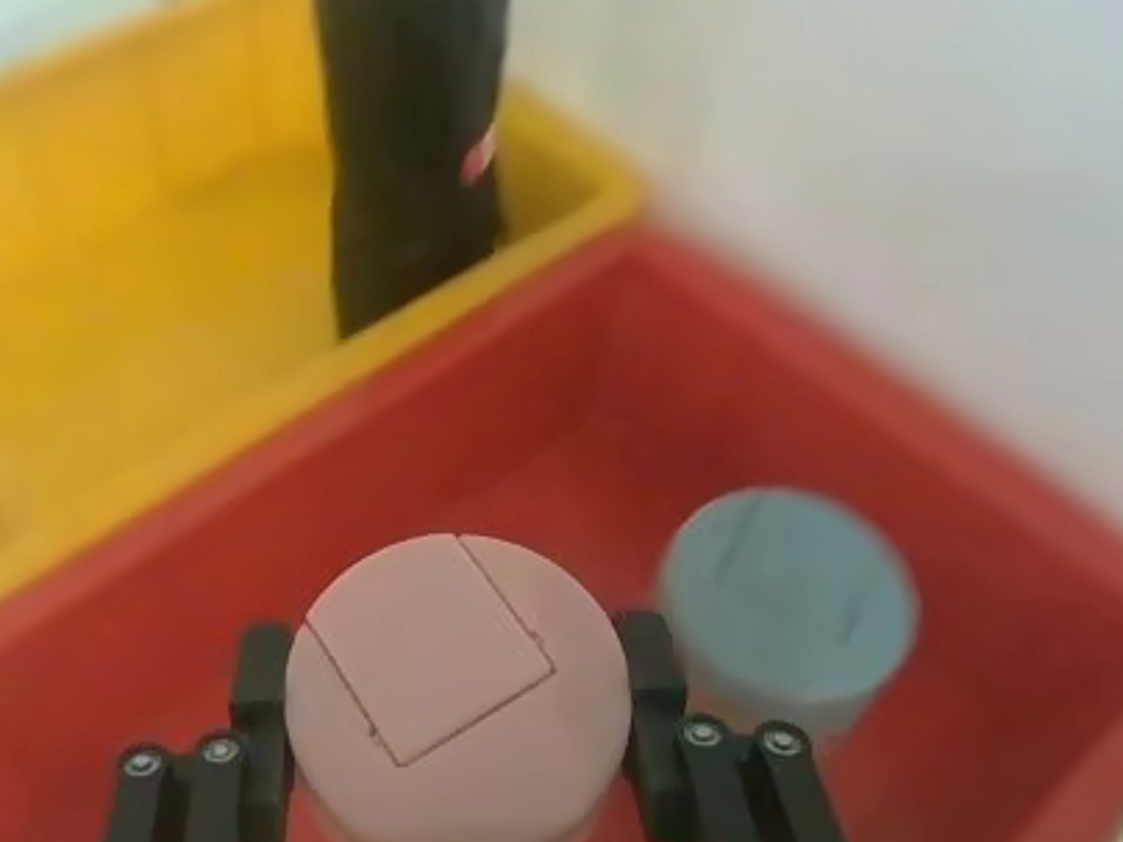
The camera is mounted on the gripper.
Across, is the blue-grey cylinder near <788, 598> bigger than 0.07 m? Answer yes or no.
No
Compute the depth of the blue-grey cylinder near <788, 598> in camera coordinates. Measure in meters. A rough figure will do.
0.21 m
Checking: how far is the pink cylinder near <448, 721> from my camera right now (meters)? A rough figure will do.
0.15 m
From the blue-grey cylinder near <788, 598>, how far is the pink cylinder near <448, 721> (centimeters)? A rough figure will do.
9 cm
